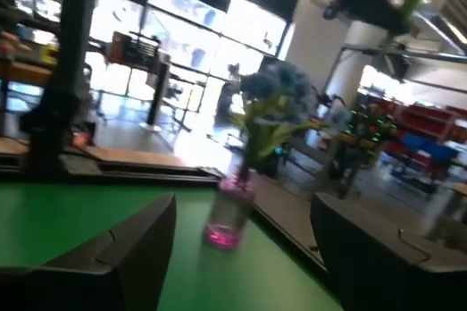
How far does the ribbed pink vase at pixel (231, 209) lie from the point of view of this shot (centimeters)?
Approx. 44.0 cm
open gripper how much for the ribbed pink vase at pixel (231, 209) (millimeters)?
Approx. 56 mm
